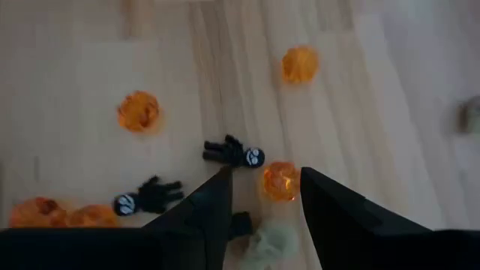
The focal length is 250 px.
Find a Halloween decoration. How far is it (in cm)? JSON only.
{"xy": [226, 153], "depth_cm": 13.8}
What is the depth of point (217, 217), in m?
0.075
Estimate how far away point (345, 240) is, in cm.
6.8
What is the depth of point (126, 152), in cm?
14.0
